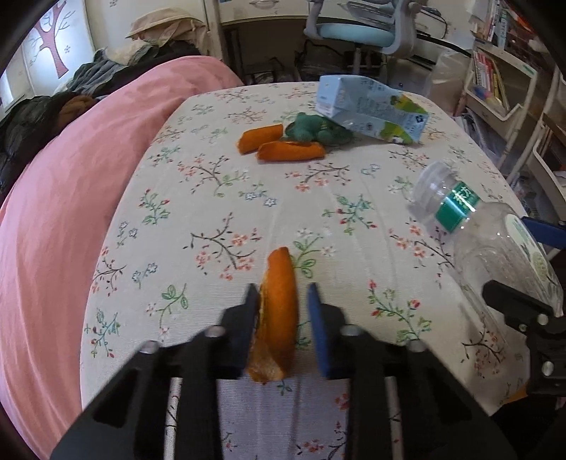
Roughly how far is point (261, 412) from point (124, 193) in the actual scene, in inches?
The direct distance between point (261, 412) and point (124, 193) works out to 9.1 in.

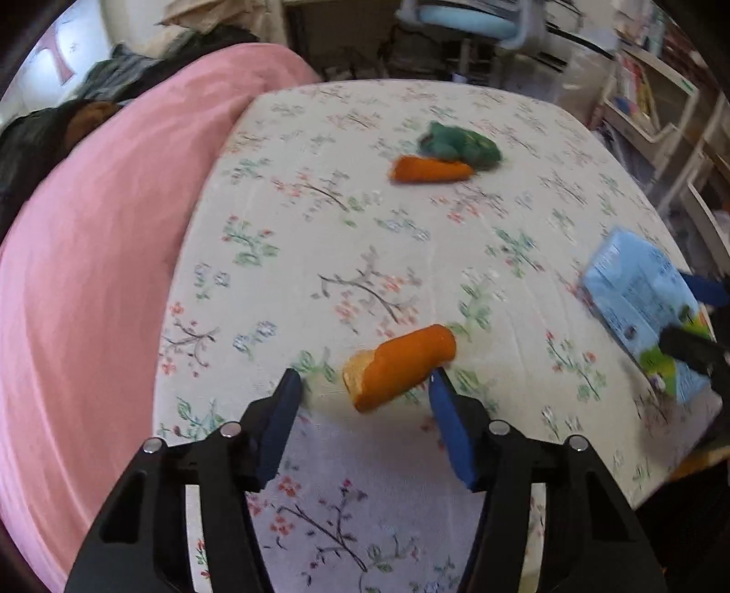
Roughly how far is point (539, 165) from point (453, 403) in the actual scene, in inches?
The direct distance between point (539, 165) and point (453, 403) works out to 9.6 in.

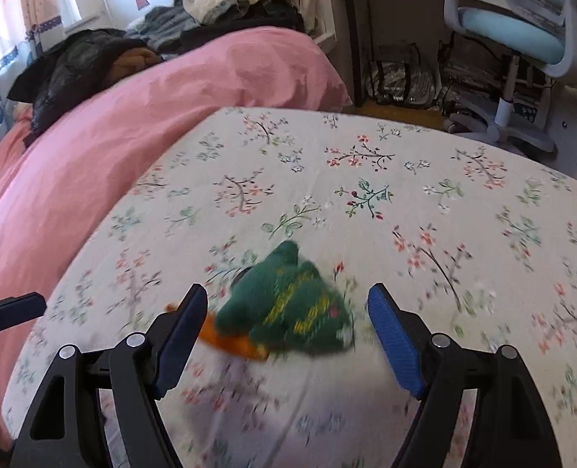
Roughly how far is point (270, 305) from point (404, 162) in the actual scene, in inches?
The direct distance between point (270, 305) and point (404, 162) works out to 6.2 in.

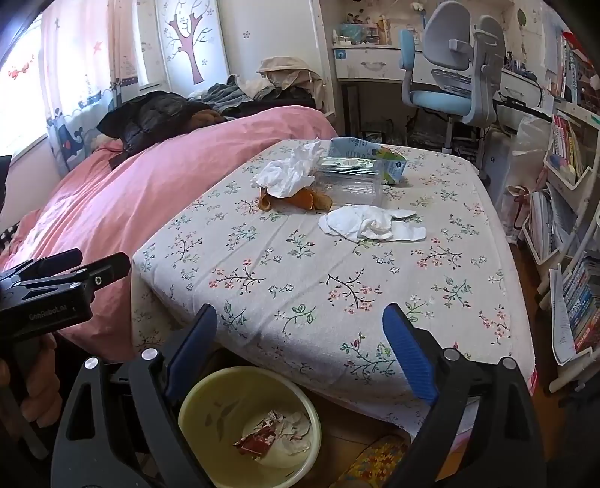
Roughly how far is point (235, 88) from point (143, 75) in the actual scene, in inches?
The direct distance between point (235, 88) and point (143, 75) works out to 37.5 in.

